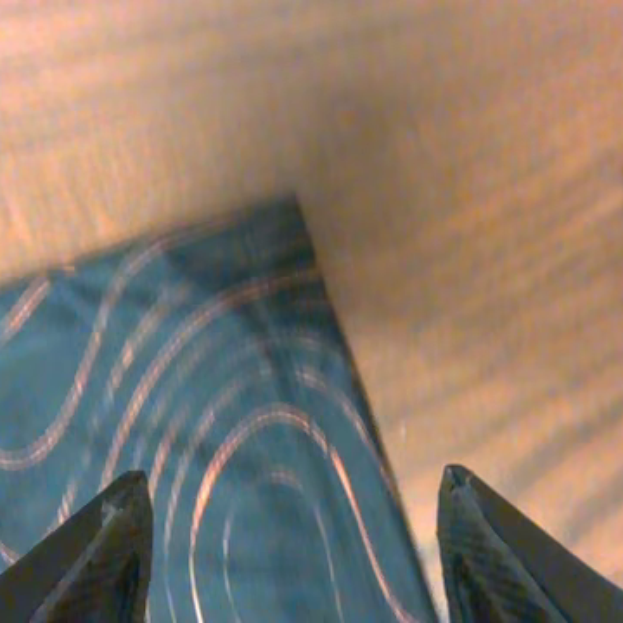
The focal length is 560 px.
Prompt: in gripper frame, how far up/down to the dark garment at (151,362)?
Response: 0.022 meters down

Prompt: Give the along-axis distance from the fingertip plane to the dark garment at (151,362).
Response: around 0.090 meters

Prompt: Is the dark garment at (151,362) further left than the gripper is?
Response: yes

